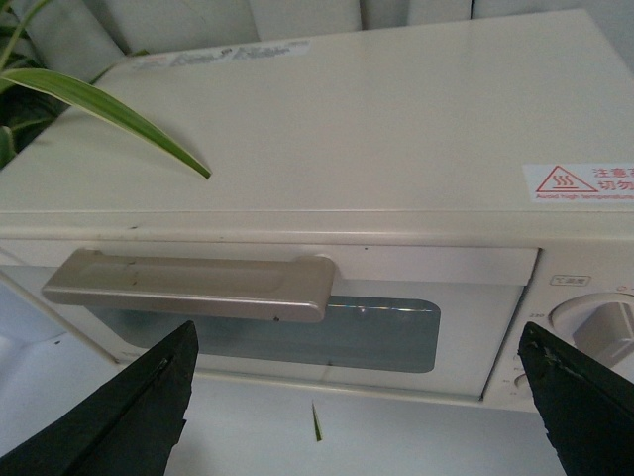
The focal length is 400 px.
At what distance from the camera does the control knob appear in millimetres?
162
Is it the point at <231, 445> or the point at <502, 189> that's farther from the camera?
point at <231, 445>
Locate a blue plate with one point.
Not found
